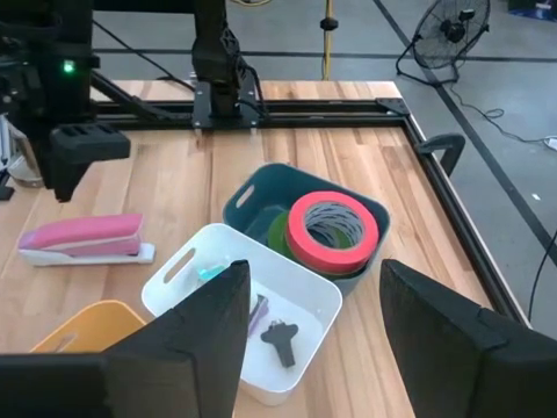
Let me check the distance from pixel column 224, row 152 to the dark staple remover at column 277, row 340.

Pixel column 224, row 152 and the dark staple remover at column 277, row 340 are 37.5cm apart.

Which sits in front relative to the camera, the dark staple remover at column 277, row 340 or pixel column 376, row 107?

In the depth comparison of the dark staple remover at column 277, row 340 and pixel column 376, row 107, the closer one is the dark staple remover at column 277, row 340.

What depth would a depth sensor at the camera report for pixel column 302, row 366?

Pixel column 302, row 366 sits 43.4cm from the camera.

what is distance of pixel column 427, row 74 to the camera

The depth at pixel column 427, row 74 is 274.1cm.

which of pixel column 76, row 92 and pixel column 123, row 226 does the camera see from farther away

Looking at pixel column 76, row 92 and pixel column 123, row 226, the one further back is pixel column 123, row 226.

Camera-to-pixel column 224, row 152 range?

Relative to the camera, pixel column 224, row 152 sits at a depth of 69.8cm.

